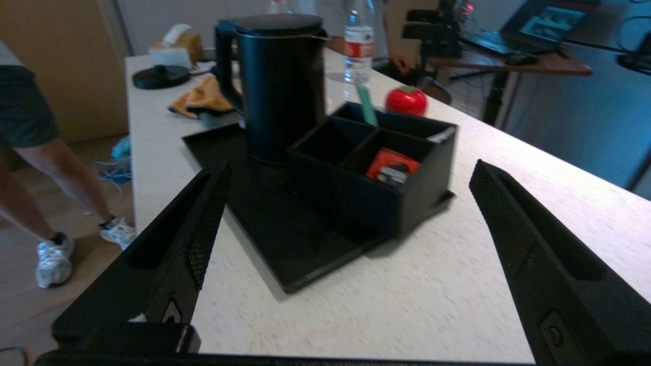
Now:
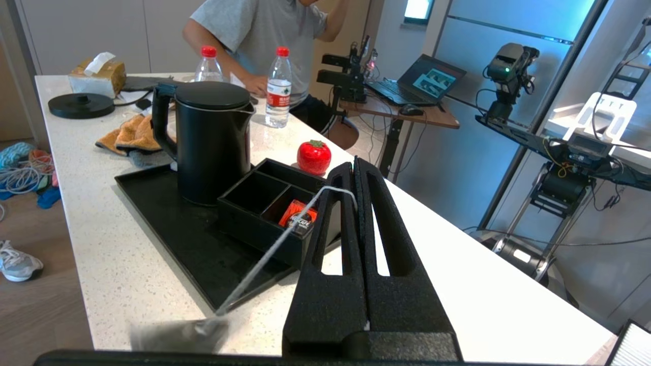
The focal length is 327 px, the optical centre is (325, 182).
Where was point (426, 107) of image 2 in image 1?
[541, 54]
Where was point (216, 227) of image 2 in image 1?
[288, 188]
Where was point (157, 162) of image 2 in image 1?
[227, 122]
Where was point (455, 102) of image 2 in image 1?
[582, 47]
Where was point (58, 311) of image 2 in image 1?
hidden
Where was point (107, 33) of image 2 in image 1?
[193, 23]
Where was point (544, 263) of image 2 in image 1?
out of view
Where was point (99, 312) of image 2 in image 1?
hidden
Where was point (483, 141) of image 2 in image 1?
[625, 93]
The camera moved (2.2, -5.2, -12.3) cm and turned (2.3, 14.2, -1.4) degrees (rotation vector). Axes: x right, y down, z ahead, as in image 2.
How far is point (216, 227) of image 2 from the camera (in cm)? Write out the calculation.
Same point in image 1: (288, 188)
Lens distortion: small
Without the rotation = (288, 188) rotated by (-2.3, -14.2, 1.4) degrees = (201, 200)
Disparity in y = 200 - 227 = -27 px
Pixels from centre = 200 - 182 = 18 px
Depth = (focal length × move down - pixels from centre × move ahead) / disparity = (327 × (-5.2) - 18 × (-12.3)) / (-27) = (-1700.4 - (-221.4)) / (-27) = -1479 / (-27) = 54.8 cm
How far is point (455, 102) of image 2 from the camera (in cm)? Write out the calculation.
Same point in image 1: (582, 47)
Lens distortion: small
Without the rotation = (582, 47) rotated by (-2.3, -14.2, 1.4) degrees = (470, 84)
Disparity in y = 84 - 102 = -18 px
Pixels from centre = 84 - 182 = -98 px
Depth = (focal length × move down - pixels from centre × move ahead) / disparity = (327 × (-5.2) - (-98) × (-12.3)) / (-18) = (-1700.4 - 1205.4) / (-18) = -2905.8 / (-18) = 161.4 cm
